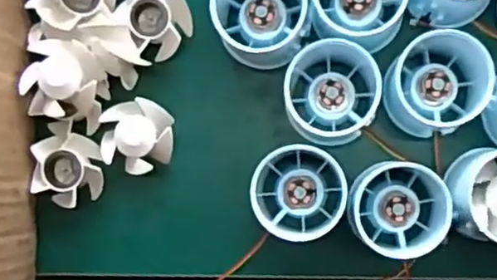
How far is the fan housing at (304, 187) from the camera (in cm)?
36.7
